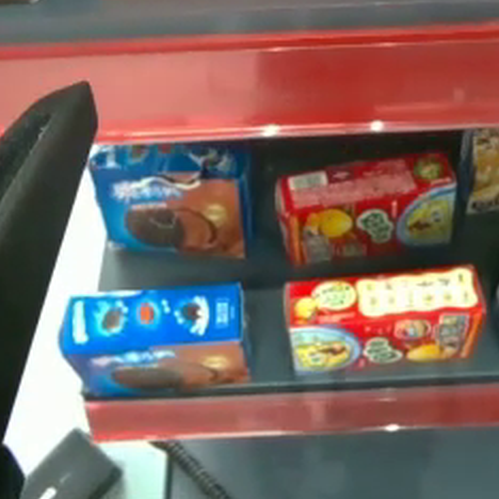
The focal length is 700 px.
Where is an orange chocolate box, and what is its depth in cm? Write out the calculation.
Position in the image: (369, 323)
Endpoints: (290, 329), (485, 310)
Size in the image = √((485 - 290)² + (329 - 310)²) = 196 px
Real size ≈ 14.0 cm
Distance = focal length · real size / size in the image = 700 · 14.0 / 196 = 50.0 cm
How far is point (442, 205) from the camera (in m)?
0.582
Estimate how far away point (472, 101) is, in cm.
24.9
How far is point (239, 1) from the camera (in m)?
0.237
